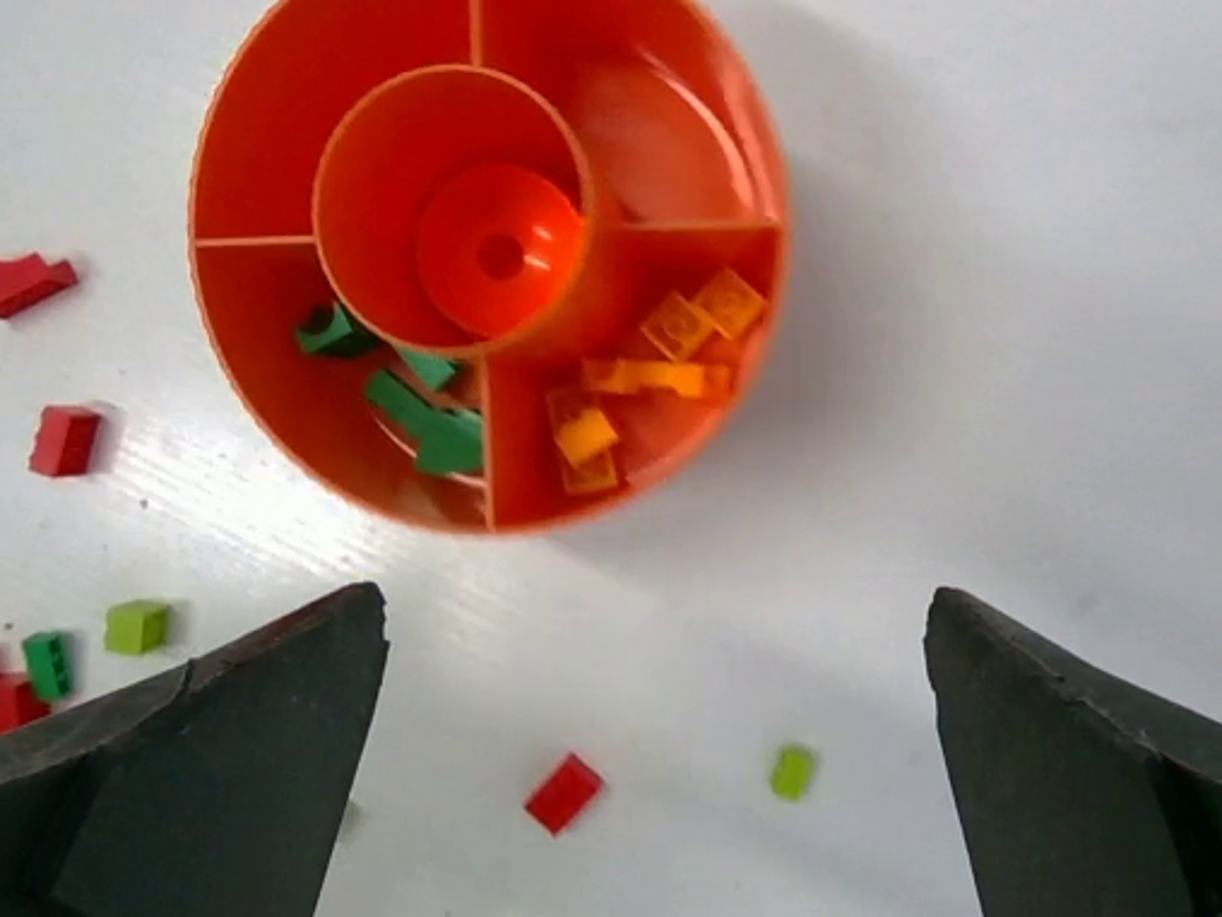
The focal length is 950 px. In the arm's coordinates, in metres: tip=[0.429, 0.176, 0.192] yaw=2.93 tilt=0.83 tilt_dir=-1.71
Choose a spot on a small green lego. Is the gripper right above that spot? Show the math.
Small green lego: at (133, 626)
Spot straight below the gripper: (713, 518)
Error right in the image ≈ -0.201 m
Error up in the image ≈ -0.038 m
Image right, in the arm's axes = (cos(yaw), sin(yaw)) = (cos(2.93), sin(2.93)) = (-0.978, 0.210)
Image up, in the arm's axes = (-sin(yaw), cos(yaw)) = (-0.210, -0.978)
Move = error right × image right + error up × image up = -0.201 × (-0.978, 0.210) + (-0.038) × (-0.210, -0.978) = (0.205, -0.005) m
New position = tip + move = (0.429, 0.176) + (0.205, -0.005) = (0.634, 0.171) m
Distance to move = √(0.205² + (-0.005)²) = 0.205 m
Lined up (within 0.02 m)? 0.205 ≥ 0.02, so no
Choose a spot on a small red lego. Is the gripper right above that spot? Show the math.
Small red lego: at (573, 785)
Spot straight below the gripper: (713, 518)
Error right in the image ≈ -0.048 m
Error up in the image ≈ -0.093 m
Image right, in the arm's axes = (cos(yaw), sin(yaw)) = (cos(2.93), sin(2.93)) = (-0.978, 0.210)
Image up, in the arm's axes = (-sin(yaw), cos(yaw)) = (-0.210, -0.978)
Move = error right × image right + error up × image up = -0.048 × (-0.978, 0.210) + (-0.093) × (-0.210, -0.978) = (0.066, 0.081) m
New position = tip + move = (0.429, 0.176) + (0.066, 0.081) = (0.495, 0.257) m
Distance to move = √(0.066² + 0.081²) = 0.104 m
Lined up (within 0.02 m)? 0.104 ≥ 0.02, so no
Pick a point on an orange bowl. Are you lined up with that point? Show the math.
Orange bowl: at (487, 135)
Spot straight below the gripper: (713, 518)
Error right in the image ≈ -0.054 m
Error up in the image ≈ 0.104 m
Image right, in the arm's axes = (cos(yaw), sin(yaw)) = (cos(2.93), sin(2.93)) = (-0.978, 0.210)
Image up, in the arm's axes = (-sin(yaw), cos(yaw)) = (-0.210, -0.978)
Move = error right × image right + error up × image up = -0.054 × (-0.978, 0.210) + 0.104 × (-0.210, -0.978) = (0.031, -0.113) m
New position = tip + move = (0.429, 0.176) + (0.031, -0.113) = (0.460, 0.063) m
Distance to move = √(0.031² + (-0.113)²) = 0.117 m
Lined up (within 0.02 m)? 0.117 ≥ 0.02, so no
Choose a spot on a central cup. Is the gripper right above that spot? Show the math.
Central cup: at (455, 188)
Spot straight below the gripper: (713, 518)
Error right in the image ≈ -0.068 m
Error up in the image ≈ 0.096 m
Image right, in the arm's axes = (cos(yaw), sin(yaw)) = (cos(2.93), sin(2.93)) = (-0.978, 0.210)
Image up, in the arm's axes = (-sin(yaw), cos(yaw)) = (-0.210, -0.978)
Move = error right × image right + error up × image up = -0.068 × (-0.978, 0.210) + 0.096 × (-0.210, -0.978) = (0.046, -0.108) m
New position = tip + move = (0.429, 0.176) + (0.046, -0.108) = (0.475, 0.068) m
Distance to move = √(0.046² + (-0.108)²) = 0.117 m
Lined up (within 0.02 m)? 0.117 ≥ 0.02, so no
